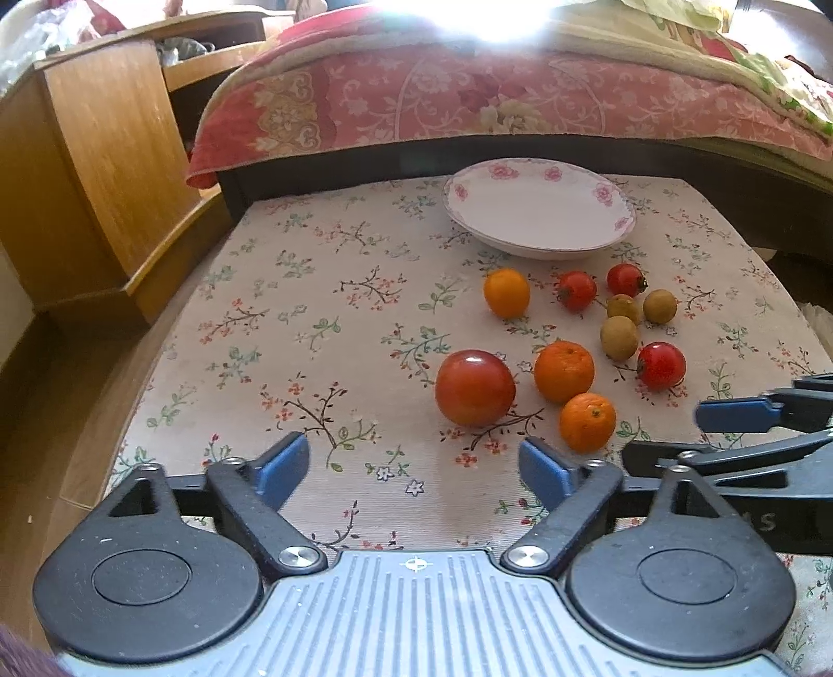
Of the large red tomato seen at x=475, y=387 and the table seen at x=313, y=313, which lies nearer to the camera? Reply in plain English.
Pretty sure it's the large red tomato.

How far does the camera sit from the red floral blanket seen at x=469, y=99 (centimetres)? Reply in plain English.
Roughly 36.8 cm.

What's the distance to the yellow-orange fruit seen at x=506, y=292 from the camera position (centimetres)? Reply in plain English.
The camera is 25.2 cm from the yellow-orange fruit seen at x=506, y=292.

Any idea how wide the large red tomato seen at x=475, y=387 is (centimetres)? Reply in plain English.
Approximately 4.2 cm.

